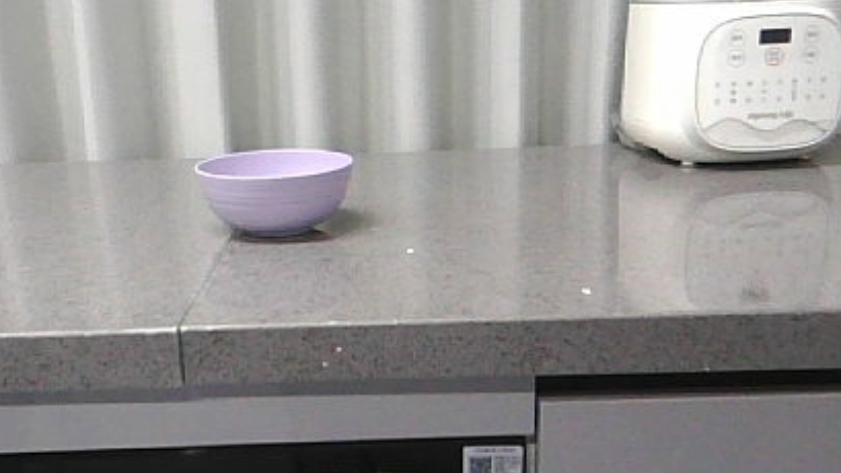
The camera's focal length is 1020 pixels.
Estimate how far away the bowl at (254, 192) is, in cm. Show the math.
Actual size ≈ 11.3 cm
Edges: (204, 192), (344, 192)
Apparent size = 344 − 204 = 140 px
Distance from the camera = focal length × actual size / apparent size = 1020 × 11.3 / 140 = 82.3 cm
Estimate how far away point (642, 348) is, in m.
0.630
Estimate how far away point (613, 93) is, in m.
1.220
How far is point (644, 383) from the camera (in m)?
0.651
